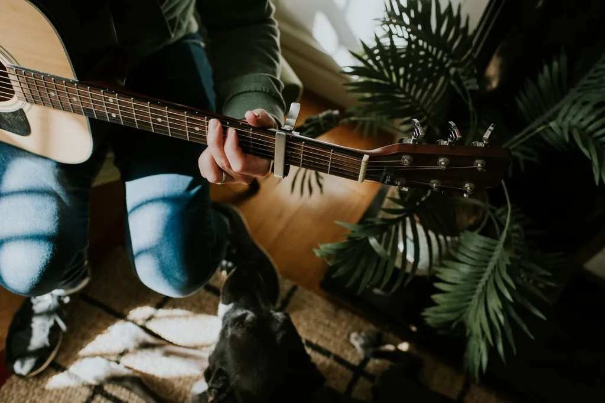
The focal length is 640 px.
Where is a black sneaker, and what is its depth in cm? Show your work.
Location: (38, 331)
Endpoints: (13, 373), (87, 267)
Apparent size = √((87 - 13)² + (373 - 267)²) = 129 px
Actual size ≈ 23.9 cm
Depth = focal length × actual size / apparent size = 640 × 23.9 / 129 = 118.6 cm
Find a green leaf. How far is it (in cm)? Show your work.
Location: (486, 287)
Endpoints: (467, 369), (504, 186)
Apparent size = √((504 - 467)² + (369 - 186)²) = 187 px
Actual size ≈ 29.1 cm
Depth = focal length × actual size / apparent size = 640 × 29.1 / 187 = 99.6 cm
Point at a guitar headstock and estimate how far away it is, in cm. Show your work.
Location: (439, 163)
Endpoints: (368, 163), (509, 163)
Apparent size = 509 - 368 = 141 px
Actual size ≈ 18.1 cm
Depth = focal length × actual size / apparent size = 640 × 18.1 / 141 = 82.2 cm
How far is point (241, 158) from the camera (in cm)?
87.0
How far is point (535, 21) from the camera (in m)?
1.02
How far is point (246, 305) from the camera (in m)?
1.11
